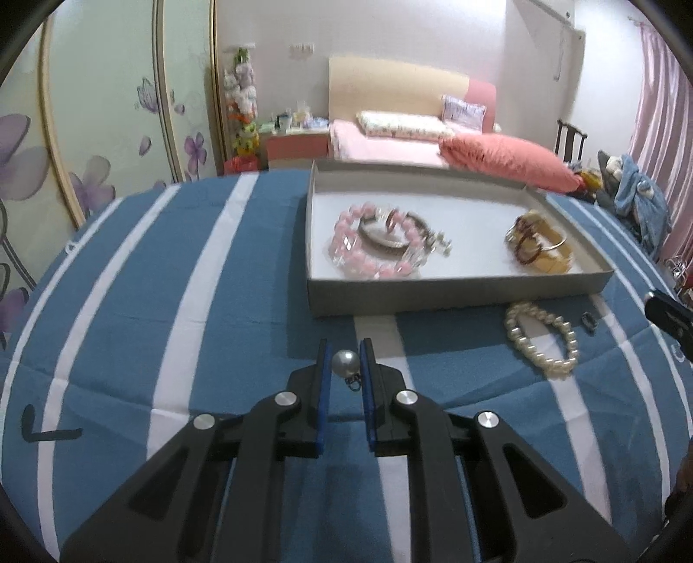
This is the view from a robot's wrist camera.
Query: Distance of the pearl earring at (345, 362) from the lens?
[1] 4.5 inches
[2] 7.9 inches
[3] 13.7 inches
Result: 1
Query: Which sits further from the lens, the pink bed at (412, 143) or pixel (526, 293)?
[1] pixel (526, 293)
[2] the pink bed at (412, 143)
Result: 2
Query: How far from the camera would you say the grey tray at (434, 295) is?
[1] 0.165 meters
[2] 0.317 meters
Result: 1
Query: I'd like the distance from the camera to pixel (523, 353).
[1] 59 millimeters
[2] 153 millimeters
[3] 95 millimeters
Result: 2
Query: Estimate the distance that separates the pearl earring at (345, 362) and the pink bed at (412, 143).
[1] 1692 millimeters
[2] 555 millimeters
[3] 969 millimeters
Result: 1
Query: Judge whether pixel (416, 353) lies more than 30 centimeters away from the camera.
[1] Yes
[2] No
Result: 2
